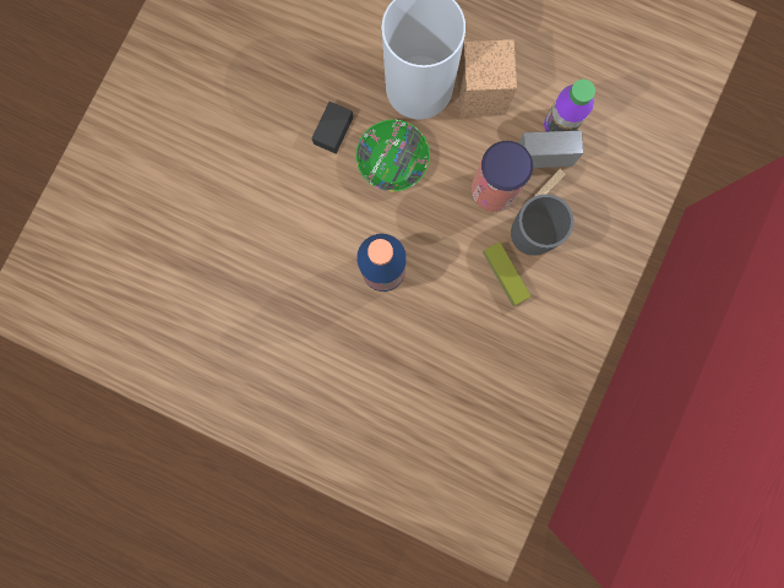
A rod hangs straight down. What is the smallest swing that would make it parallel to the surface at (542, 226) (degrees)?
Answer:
90°
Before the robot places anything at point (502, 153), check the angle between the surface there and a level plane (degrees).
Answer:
0°
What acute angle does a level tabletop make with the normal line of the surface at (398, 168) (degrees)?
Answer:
90°
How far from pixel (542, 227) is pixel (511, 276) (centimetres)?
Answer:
8.9cm
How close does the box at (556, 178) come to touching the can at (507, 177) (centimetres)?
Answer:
2.2cm
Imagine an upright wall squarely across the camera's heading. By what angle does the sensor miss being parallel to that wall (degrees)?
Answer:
84°
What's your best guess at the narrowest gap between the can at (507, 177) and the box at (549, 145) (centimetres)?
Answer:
1.4cm
